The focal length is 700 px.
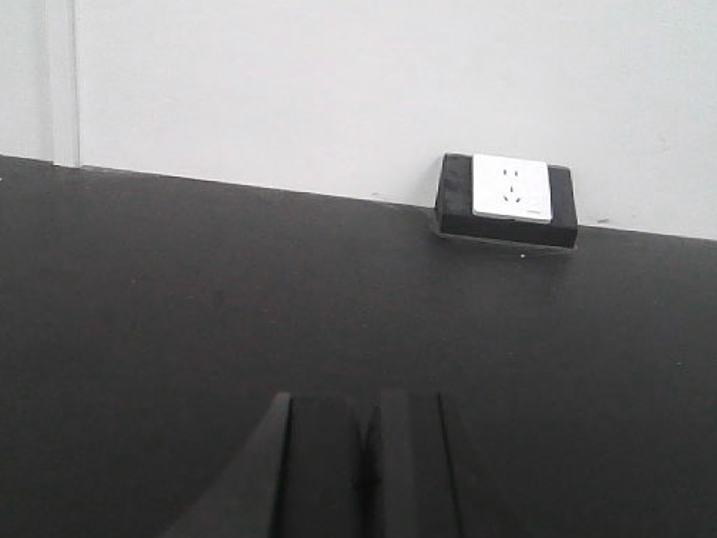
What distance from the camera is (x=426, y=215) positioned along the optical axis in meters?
0.81

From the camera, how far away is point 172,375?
1.482ft

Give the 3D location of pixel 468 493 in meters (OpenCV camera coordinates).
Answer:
(0.014, 0.029, 0.093)

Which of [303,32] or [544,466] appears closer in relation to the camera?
[544,466]

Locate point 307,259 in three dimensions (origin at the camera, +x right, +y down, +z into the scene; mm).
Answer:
(-47, -9, 651)

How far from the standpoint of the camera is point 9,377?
42.9 centimetres

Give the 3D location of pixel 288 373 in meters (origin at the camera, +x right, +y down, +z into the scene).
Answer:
(-0.047, 0.070, 0.470)

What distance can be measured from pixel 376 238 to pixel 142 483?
1.342 feet

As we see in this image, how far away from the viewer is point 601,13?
0.75 m

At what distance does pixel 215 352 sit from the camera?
484 mm

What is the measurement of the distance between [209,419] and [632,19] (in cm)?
61.9

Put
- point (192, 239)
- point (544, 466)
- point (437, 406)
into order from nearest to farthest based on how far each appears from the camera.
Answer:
1. point (437, 406)
2. point (544, 466)
3. point (192, 239)

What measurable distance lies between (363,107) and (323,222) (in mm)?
150

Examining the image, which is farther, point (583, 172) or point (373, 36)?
point (583, 172)

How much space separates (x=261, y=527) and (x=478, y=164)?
73.7 centimetres

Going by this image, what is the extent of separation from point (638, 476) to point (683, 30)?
21.31 inches

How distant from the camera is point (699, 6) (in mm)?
744

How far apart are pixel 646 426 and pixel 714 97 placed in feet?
1.58

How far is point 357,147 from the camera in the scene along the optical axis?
2.676ft

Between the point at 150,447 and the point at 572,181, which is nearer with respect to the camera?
the point at 150,447

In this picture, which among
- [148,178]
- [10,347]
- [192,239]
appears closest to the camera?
[10,347]

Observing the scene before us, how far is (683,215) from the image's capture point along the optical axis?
33.04 inches

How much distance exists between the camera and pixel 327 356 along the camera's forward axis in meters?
0.50
